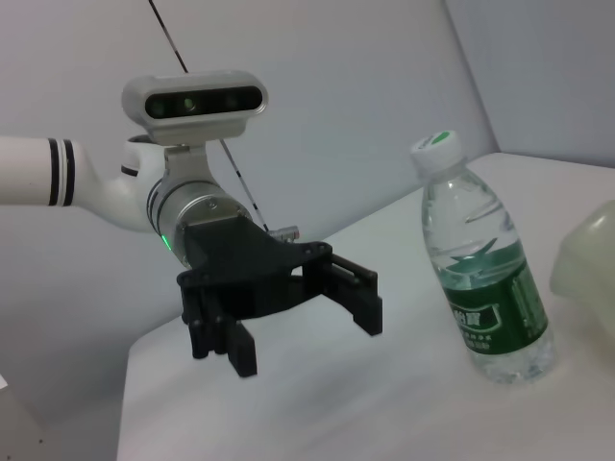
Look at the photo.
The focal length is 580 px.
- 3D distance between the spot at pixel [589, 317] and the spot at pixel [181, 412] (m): 0.374
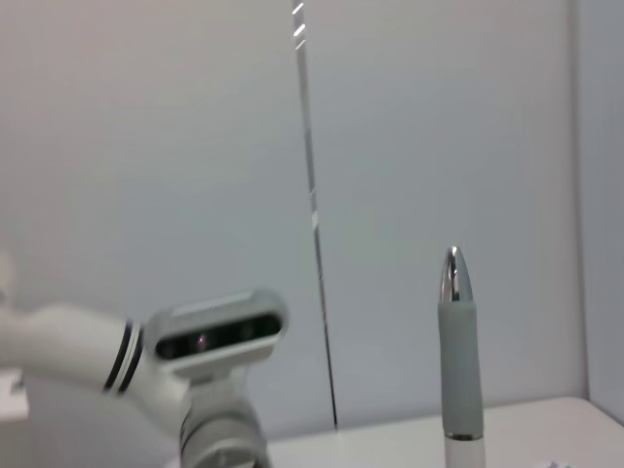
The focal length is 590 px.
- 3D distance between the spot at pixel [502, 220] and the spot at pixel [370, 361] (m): 0.266
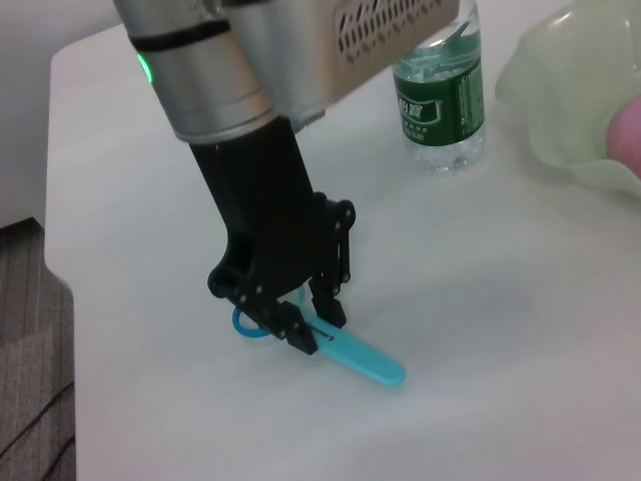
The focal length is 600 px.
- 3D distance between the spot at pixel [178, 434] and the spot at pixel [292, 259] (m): 0.138
